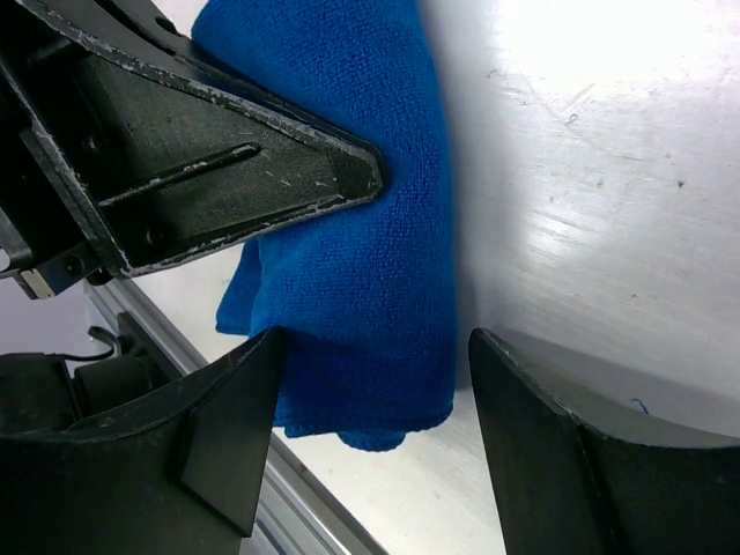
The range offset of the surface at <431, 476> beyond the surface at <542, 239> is 2.2 inches.
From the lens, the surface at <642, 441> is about 2.5 inches away.
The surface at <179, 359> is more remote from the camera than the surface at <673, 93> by 11.7 inches.
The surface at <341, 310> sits 5.5 inches from the camera.
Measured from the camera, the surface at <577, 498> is 2.7 inches away.
